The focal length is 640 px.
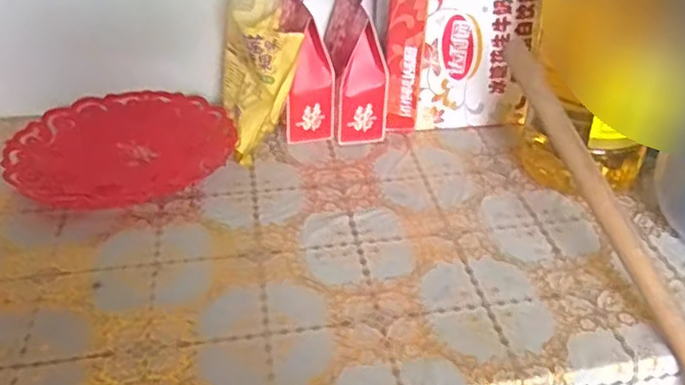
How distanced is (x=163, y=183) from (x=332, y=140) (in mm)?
257

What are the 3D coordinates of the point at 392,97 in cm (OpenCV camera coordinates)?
(7.4, -14.0, 95.2)

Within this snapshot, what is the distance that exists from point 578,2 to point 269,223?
1.710 ft

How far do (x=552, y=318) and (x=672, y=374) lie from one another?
0.125 meters

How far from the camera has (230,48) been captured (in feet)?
3.091

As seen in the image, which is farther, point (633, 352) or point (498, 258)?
point (498, 258)

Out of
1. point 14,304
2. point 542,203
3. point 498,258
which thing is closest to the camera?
point 14,304

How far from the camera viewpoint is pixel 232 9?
2.918 feet

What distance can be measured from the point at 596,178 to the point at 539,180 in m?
0.218

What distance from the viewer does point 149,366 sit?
61.3 centimetres

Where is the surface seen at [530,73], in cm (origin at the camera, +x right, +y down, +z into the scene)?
(20.8, -13.1, 70.6)

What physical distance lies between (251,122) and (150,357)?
392 mm

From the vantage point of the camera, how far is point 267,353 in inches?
24.61

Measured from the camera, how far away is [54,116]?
96.6 centimetres

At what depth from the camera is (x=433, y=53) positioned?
92.1 cm

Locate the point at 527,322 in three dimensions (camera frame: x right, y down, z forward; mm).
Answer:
(191, 135, 657)

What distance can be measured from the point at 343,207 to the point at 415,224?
0.096 meters

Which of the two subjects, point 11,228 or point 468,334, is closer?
point 468,334

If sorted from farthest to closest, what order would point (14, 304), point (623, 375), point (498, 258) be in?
1. point (498, 258)
2. point (14, 304)
3. point (623, 375)

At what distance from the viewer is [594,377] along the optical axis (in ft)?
2.005

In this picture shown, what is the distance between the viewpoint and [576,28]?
0.899m

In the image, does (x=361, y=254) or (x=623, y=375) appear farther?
(x=361, y=254)

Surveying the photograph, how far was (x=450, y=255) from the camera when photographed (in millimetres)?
748
